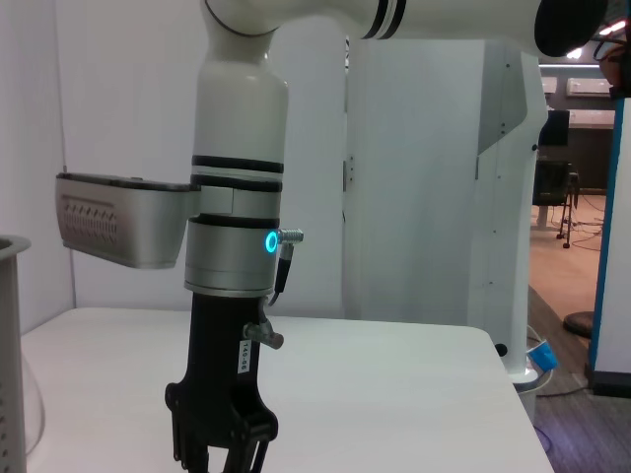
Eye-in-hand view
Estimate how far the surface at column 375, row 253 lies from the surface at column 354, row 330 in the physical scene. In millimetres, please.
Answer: 131 mm.
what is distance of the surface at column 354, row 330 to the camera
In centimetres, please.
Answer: 77.7 cm.
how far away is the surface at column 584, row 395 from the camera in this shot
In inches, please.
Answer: 89.6 in.
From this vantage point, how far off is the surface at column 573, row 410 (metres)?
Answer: 2.159 m.
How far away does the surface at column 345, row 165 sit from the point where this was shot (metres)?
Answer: 0.836 m.
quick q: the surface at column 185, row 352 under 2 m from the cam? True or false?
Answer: True.
